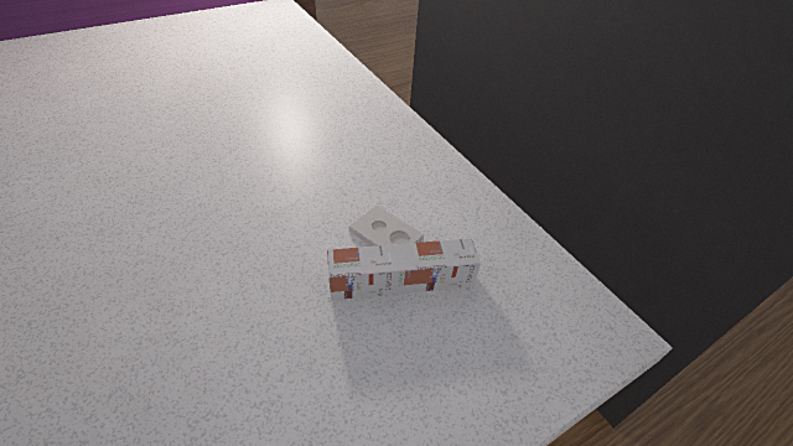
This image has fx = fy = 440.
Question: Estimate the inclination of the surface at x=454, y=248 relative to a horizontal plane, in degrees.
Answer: 0°.

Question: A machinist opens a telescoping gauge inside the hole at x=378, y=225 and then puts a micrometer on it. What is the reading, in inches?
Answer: 0.6 inches.

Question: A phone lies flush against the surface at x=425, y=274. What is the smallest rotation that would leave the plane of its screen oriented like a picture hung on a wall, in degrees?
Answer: 2°.

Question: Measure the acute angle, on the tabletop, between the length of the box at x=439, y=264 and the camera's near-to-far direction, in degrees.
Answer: 78°.

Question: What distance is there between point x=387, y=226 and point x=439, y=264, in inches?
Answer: 3.7 inches.

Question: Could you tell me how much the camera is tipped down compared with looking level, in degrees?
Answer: 46°.

